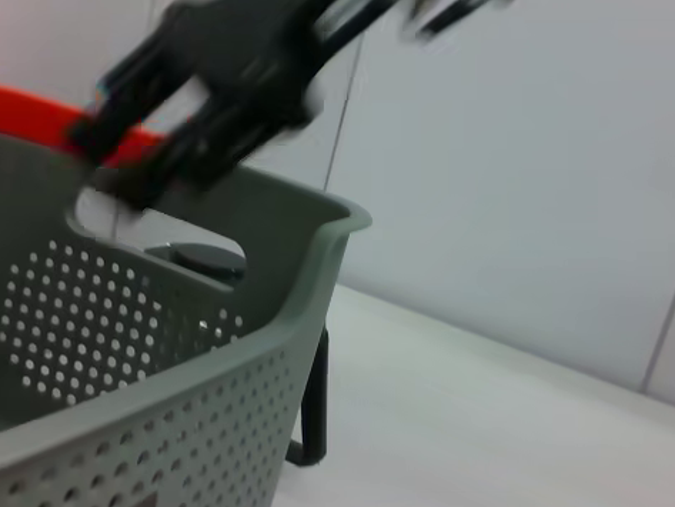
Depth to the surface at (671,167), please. 842 millimetres
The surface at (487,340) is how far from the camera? 910 millimetres
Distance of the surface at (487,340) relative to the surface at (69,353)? 530 millimetres
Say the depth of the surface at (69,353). 478 millimetres
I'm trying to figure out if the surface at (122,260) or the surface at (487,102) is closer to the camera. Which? The surface at (122,260)
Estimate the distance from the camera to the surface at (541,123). 879 millimetres
